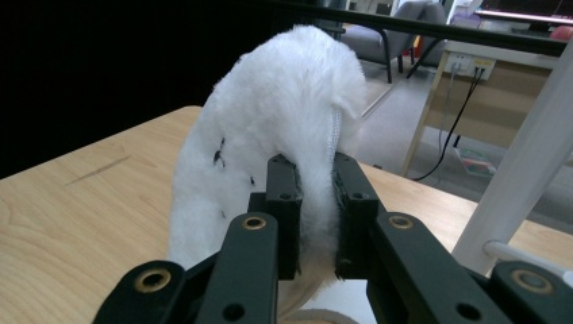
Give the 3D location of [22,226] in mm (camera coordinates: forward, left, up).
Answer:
(309, 279, -68)

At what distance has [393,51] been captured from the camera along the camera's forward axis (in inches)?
120.12

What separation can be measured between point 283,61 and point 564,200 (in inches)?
82.39

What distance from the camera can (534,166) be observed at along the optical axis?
4.99 inches

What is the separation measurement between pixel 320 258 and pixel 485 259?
121 mm

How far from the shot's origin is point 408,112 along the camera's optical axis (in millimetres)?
2410

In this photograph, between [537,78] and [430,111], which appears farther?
[430,111]

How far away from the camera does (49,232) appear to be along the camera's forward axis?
0.306 meters

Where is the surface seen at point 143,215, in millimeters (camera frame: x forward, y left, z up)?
(337, 163, -62)

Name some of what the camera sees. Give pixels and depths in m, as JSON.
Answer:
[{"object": "post", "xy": [527, 168], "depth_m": 0.128}, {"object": "plush", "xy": [270, 122], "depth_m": 0.098}]

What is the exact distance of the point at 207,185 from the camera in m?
0.143

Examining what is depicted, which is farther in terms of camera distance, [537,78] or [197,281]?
[537,78]

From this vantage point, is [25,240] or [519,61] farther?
[519,61]

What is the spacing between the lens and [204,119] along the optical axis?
0.489 ft

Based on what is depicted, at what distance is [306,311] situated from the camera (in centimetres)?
24.6

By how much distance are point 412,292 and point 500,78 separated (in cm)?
144.5

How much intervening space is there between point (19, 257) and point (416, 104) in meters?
2.770

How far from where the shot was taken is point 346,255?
79 mm
